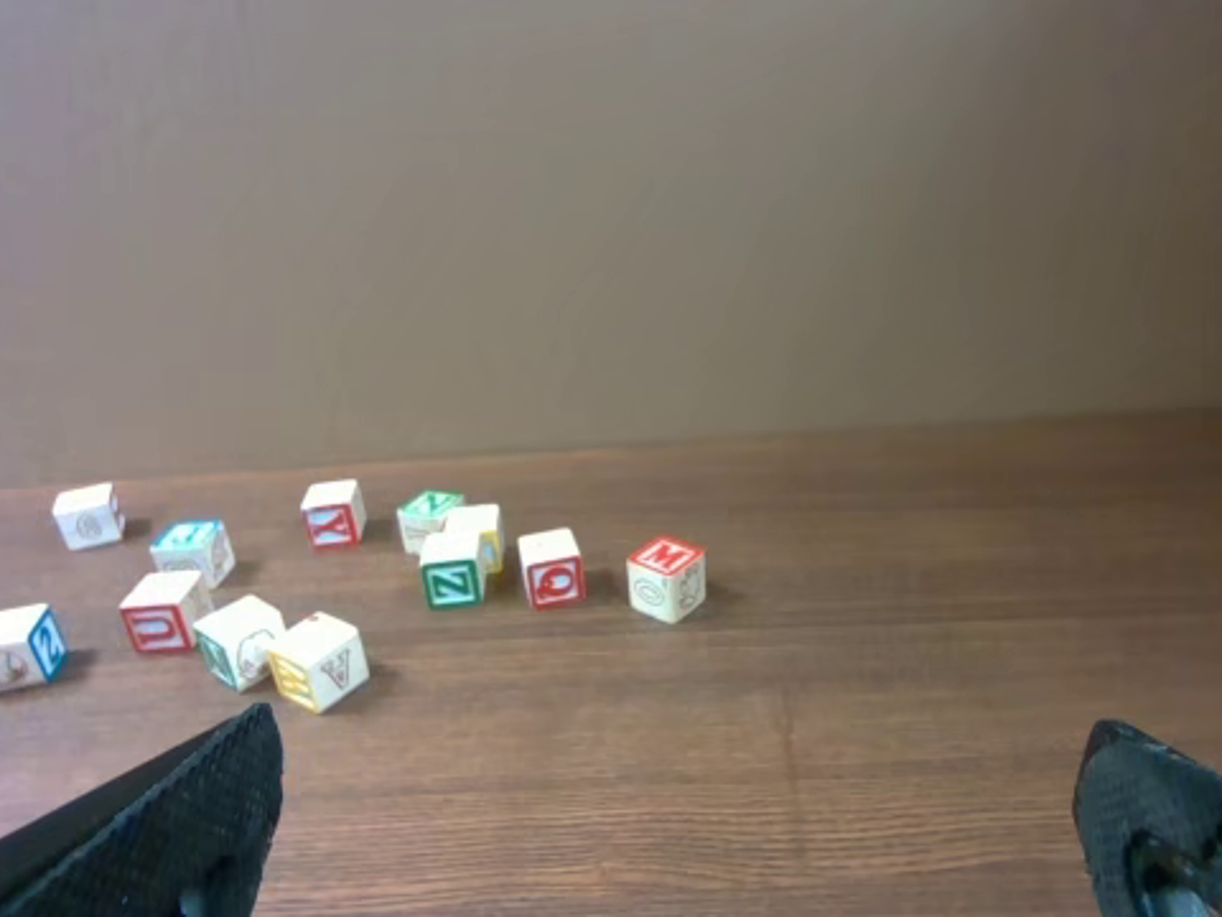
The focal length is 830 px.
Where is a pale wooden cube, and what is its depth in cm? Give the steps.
Pixel: (11, 648)
Edges: (2, 612), (17, 685)
Apparent size = sqrt((17 - 2)^2 + (685 - 612)^2) = 75 px
Physical size: about 3.6 cm
Distance from the camera = focal length * physical size / apparent size = 830 * 3.6 / 75 = 39.8 cm
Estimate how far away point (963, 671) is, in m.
0.377
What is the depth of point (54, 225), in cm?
54.9
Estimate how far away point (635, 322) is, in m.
0.595
